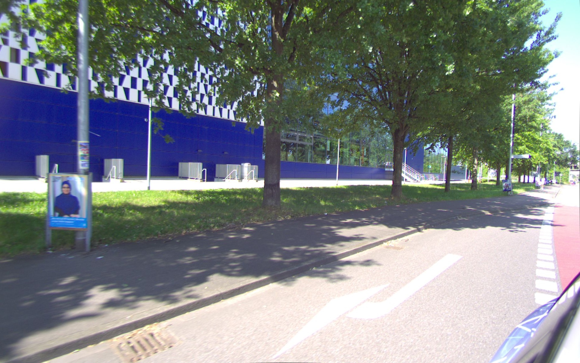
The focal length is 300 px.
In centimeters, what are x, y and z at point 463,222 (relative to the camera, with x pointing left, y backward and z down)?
(-608, -1029, 147)

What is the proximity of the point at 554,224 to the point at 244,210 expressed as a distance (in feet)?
34.0

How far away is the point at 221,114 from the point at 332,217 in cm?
1736

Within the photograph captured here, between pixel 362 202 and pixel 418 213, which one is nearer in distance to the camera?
pixel 418 213

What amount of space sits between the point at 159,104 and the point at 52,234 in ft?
11.3

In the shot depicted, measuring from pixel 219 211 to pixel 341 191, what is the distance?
1149 cm

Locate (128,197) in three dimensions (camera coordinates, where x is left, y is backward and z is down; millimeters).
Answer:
(5783, -10986, 702)

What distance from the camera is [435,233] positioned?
27.4 ft

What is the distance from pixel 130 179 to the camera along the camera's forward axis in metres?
18.5

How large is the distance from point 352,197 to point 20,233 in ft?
45.9

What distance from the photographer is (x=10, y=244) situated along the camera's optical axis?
502cm

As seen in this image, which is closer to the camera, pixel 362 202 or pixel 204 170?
pixel 362 202

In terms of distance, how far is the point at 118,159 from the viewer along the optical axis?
54.4 ft

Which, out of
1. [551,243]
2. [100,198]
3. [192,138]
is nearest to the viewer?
[551,243]

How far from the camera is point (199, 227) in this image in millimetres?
7092

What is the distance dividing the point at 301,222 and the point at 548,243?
5965 millimetres

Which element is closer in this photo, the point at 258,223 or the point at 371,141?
the point at 258,223

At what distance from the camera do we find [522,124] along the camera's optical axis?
33188mm

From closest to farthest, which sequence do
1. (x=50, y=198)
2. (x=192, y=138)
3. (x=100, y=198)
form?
(x=50, y=198) < (x=100, y=198) < (x=192, y=138)

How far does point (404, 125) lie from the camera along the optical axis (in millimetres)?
16545

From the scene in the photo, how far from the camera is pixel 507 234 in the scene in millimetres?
8168

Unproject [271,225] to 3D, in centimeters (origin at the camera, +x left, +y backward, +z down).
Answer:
(38, -799, 121)

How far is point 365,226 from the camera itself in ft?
27.8
